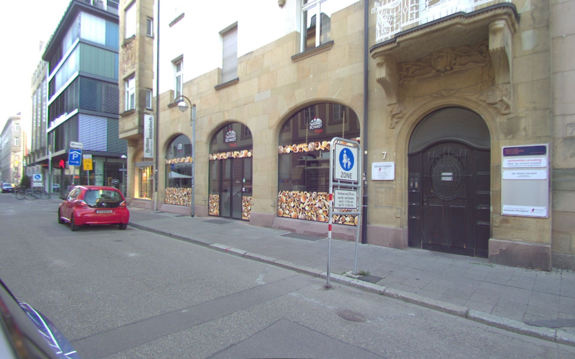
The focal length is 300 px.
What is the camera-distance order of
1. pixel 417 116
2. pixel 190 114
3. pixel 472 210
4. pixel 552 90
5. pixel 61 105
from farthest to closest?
pixel 61 105 → pixel 190 114 → pixel 417 116 → pixel 472 210 → pixel 552 90

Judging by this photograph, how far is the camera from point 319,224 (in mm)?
8228

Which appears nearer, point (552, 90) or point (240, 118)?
point (552, 90)

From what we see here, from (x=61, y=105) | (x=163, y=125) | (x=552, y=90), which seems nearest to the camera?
(x=552, y=90)

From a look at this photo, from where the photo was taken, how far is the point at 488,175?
18.8 ft

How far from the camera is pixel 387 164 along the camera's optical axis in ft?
22.3

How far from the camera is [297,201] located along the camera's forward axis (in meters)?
8.94

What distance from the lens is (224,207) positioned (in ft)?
38.6

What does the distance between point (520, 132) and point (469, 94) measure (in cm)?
110

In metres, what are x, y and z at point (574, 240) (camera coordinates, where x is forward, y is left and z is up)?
(4.89, -4.77, -0.99)

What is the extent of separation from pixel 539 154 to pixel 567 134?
2.13 feet

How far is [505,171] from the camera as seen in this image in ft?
17.3

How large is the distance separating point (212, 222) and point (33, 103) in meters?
57.3

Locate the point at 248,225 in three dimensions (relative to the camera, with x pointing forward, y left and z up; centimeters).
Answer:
(1004, 116, -154)

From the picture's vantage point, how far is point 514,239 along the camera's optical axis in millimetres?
5143

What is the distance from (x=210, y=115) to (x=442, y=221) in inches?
360

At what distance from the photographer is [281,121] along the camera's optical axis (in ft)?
30.5

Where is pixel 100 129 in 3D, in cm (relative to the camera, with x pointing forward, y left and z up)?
(2775, 1697, 443)

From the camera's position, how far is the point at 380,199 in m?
6.91

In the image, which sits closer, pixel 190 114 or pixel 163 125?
pixel 190 114

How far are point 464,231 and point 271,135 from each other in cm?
582

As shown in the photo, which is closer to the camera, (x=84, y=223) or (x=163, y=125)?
(x=84, y=223)

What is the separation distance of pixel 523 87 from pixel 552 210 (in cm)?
205
